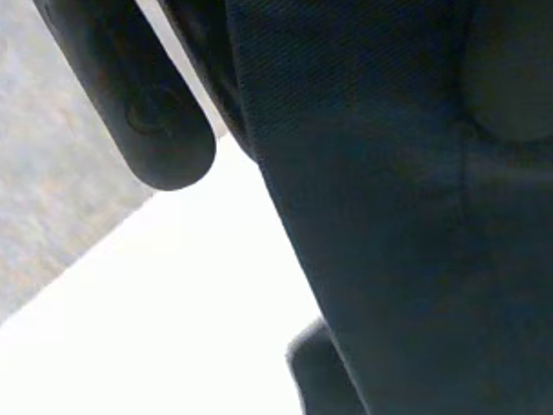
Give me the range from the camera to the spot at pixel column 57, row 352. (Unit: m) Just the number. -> 0.557
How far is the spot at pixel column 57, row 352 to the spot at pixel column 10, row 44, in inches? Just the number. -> 10.0
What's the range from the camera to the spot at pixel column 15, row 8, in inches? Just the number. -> 23.8
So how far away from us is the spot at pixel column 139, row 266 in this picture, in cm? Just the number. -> 58.3
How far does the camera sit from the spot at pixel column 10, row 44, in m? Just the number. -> 0.610
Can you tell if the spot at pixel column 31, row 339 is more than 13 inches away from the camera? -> yes
